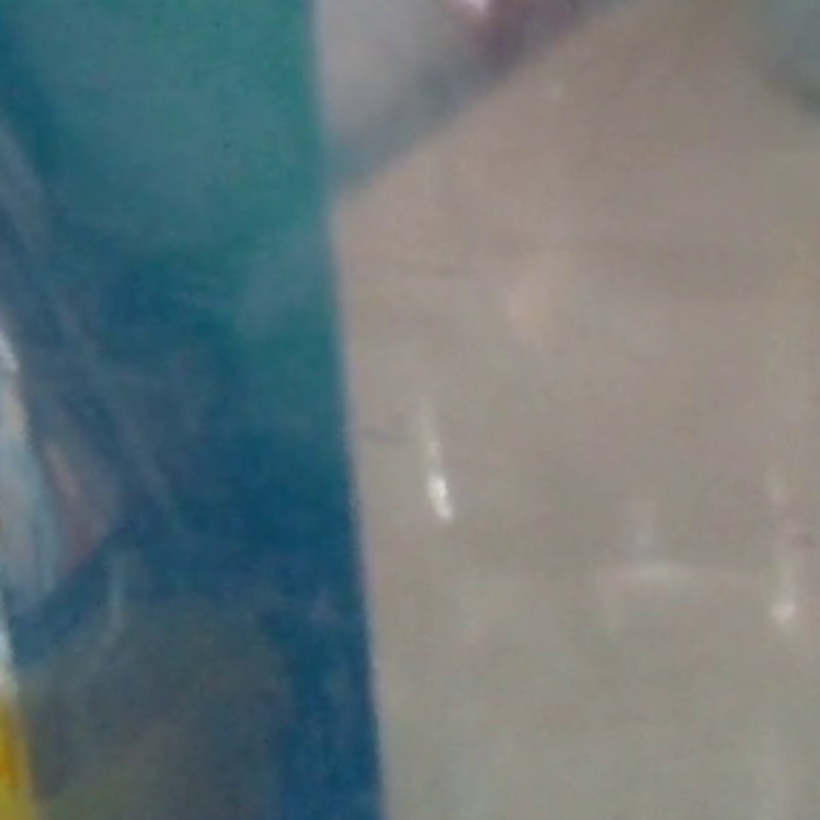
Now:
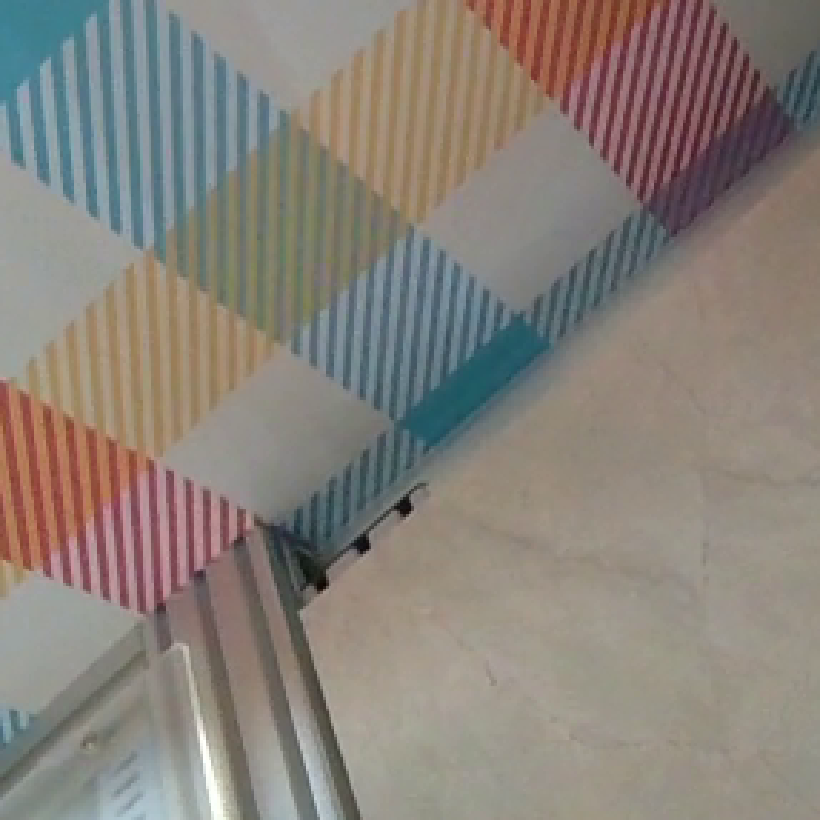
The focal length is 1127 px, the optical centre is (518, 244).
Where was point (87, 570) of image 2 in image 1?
out of view
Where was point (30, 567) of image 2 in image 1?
out of view
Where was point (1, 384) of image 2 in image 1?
out of view
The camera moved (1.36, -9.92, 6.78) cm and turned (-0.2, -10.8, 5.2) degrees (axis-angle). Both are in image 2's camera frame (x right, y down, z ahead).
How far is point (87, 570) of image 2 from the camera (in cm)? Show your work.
Same point in image 1: out of view, so can't triangulate
Depth by eye ~ 57.1 cm
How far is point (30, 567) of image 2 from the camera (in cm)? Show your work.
Same point in image 1: out of view, so can't triangulate
Depth by eye ~ 55.6 cm
